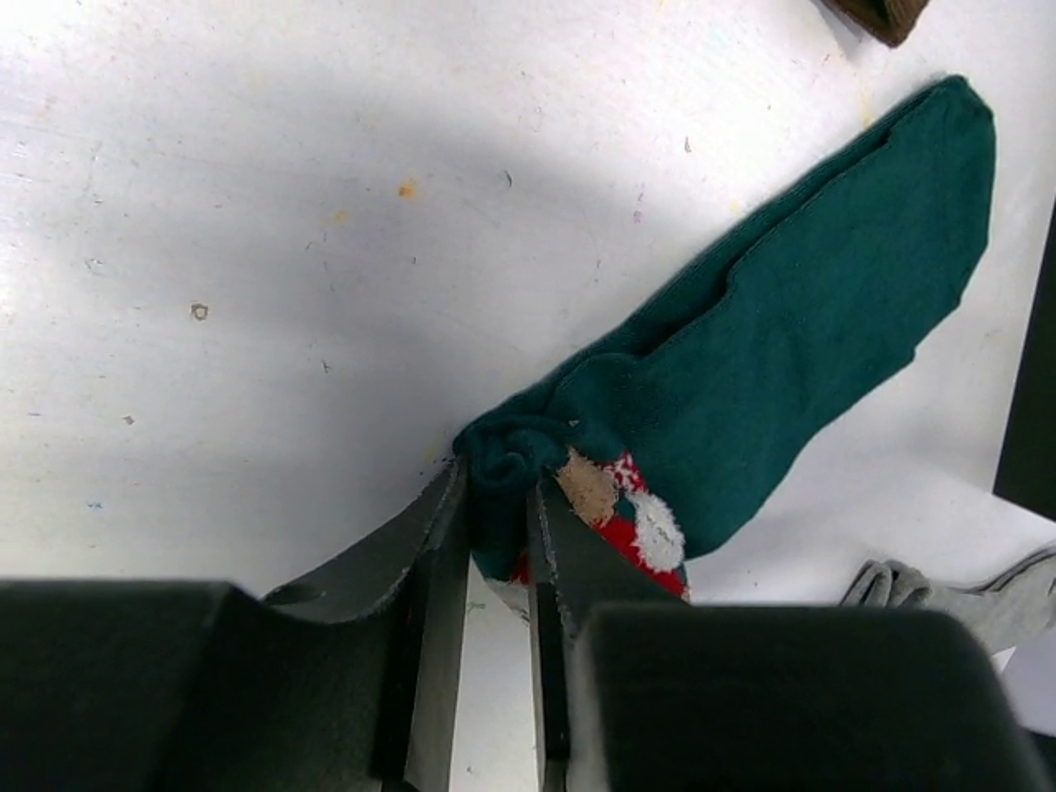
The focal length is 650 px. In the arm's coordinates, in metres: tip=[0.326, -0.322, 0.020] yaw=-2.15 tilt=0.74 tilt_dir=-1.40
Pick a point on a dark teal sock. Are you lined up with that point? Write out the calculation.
Dark teal sock: at (794, 330)
Where the gripper would land if lowered vertically: (499, 476)
Offset right in the picture ~ 0.099 m
Offset up in the picture ~ 0.019 m
Picture right, in the arm's axes = (cos(yaw), sin(yaw)) = (cos(-2.15), sin(-2.15)) = (-0.547, -0.837)
Picture up, in the arm's axes = (-sin(yaw), cos(yaw)) = (0.837, -0.547)
Move = offset right * picture right + offset up * picture up = 0.099 * (-0.547, -0.837) + 0.019 * (0.837, -0.547) = (-0.038, -0.093) m
New position = tip + move = (0.326, -0.322) + (-0.038, -0.093) = (0.288, -0.415) m
Distance to move = sqrt((-0.038)**2 + (-0.093)**2) = 0.100 m
Lined up (within 0.02 m)? 0.100 >= 0.02, so no
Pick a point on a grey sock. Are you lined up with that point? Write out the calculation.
Grey sock: at (949, 584)
Where the gripper would land if lowered vertically: (499, 476)
Offset right in the picture ~ 0.290 m
Offset up in the picture ~ -0.160 m
Picture right, in the arm's axes = (cos(yaw), sin(yaw)) = (cos(-2.15), sin(-2.15)) = (-0.547, -0.837)
Picture up, in the arm's axes = (-sin(yaw), cos(yaw)) = (0.837, -0.547)
Move = offset right * picture right + offset up * picture up = 0.290 * (-0.547, -0.837) + (-0.160) * (0.837, -0.547) = (-0.293, -0.155) m
New position = tip + move = (0.326, -0.322) + (-0.293, -0.155) = (0.033, -0.477) m
Distance to move = sqrt((-0.293)**2 + (-0.155)**2) = 0.331 m
Lined up (within 0.02 m)? 0.331 >= 0.02, so no
